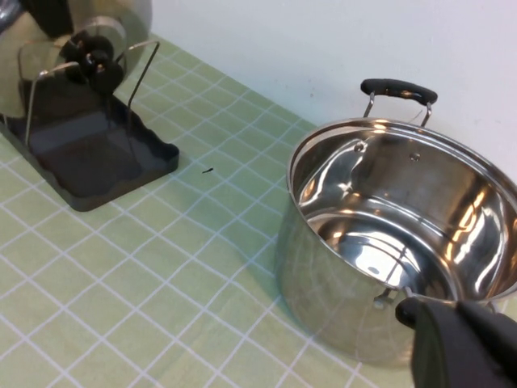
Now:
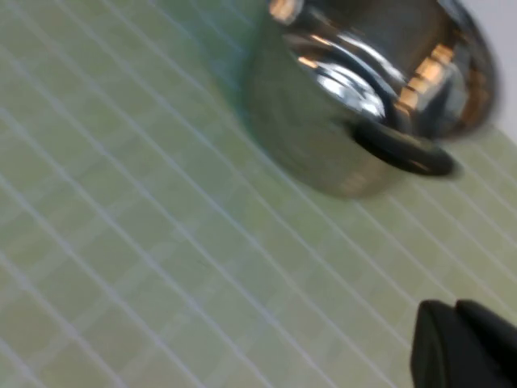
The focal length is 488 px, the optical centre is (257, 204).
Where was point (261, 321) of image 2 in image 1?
out of view
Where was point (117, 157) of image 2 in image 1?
[157, 377]
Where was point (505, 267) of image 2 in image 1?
out of view
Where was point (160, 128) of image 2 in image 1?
[196, 335]
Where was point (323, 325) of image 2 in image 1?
out of view
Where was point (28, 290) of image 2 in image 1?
out of view
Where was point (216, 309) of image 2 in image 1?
out of view
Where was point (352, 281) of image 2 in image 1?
out of view
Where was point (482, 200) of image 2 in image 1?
out of view
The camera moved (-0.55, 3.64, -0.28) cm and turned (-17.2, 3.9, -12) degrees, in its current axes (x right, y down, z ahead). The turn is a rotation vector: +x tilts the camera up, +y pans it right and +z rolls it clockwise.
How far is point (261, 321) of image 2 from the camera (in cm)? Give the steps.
Match in image 1: out of view, so can't triangulate
Estimated depth ≈ 41.2 cm
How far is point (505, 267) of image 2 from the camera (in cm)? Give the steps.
Match in image 1: out of view, so can't triangulate
Estimated depth ≈ 53.4 cm
